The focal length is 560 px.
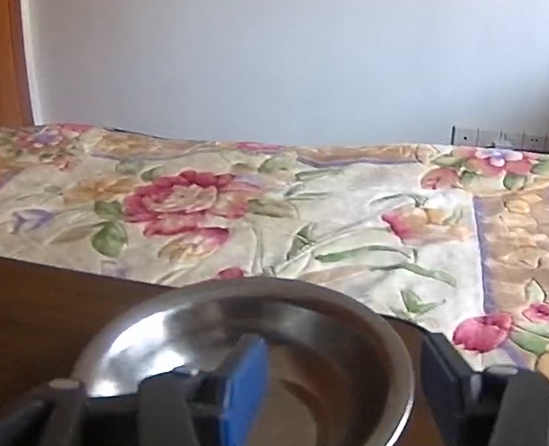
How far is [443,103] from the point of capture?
1.905 metres

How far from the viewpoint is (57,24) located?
2.181 m

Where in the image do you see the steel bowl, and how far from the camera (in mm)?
[299, 362], 240 mm

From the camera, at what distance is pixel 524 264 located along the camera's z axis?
0.829 meters

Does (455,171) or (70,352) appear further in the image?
(455,171)

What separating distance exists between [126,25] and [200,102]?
0.450 m

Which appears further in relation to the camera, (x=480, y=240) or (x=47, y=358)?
(x=480, y=240)

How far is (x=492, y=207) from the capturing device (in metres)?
1.004

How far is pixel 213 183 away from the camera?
3.845ft

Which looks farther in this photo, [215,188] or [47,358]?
[215,188]

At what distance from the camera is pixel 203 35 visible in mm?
2041

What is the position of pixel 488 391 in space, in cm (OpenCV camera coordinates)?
(3.8, 3.1, 9.3)

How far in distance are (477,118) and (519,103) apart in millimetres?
164

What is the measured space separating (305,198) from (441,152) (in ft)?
1.174

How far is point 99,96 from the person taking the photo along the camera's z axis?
7.448 feet

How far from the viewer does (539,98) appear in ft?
5.891

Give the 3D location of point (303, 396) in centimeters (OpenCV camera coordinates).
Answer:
(1.1, 7.5, 23.4)

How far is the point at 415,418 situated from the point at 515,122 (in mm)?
1866
